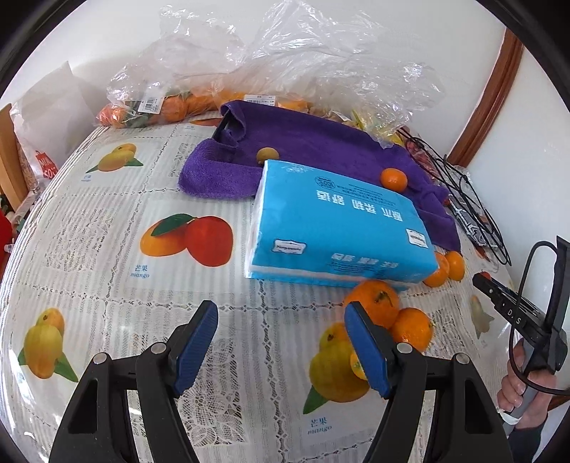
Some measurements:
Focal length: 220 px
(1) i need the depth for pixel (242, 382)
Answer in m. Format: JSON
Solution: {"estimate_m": 0.119}
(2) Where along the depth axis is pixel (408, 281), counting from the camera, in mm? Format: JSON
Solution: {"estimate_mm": 169}
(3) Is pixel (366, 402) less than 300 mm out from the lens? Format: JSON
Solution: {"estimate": true}
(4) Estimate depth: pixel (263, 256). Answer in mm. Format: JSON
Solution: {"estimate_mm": 137}
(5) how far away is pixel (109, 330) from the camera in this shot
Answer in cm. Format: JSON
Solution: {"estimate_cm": 11.2}
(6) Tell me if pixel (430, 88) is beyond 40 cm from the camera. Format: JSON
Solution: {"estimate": false}
